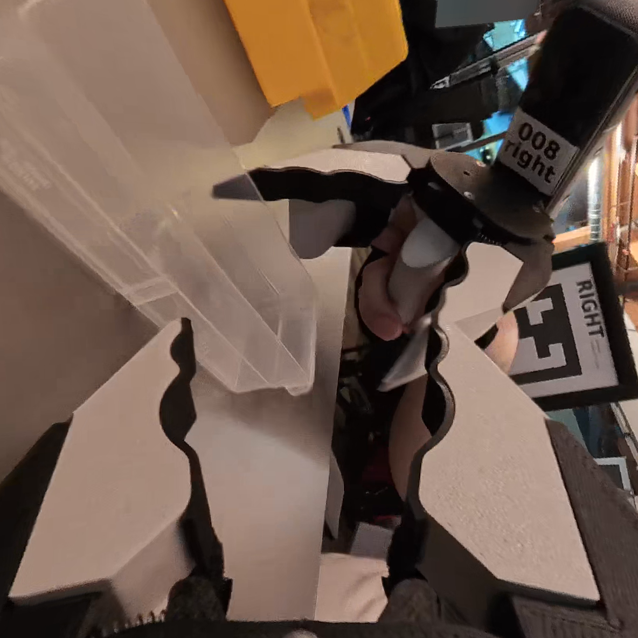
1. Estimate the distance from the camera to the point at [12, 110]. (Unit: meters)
0.087
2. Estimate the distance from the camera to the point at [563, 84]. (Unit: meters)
0.205
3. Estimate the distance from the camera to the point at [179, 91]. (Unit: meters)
0.146
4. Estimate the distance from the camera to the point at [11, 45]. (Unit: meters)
0.120
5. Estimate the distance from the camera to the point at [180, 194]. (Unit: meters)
0.162
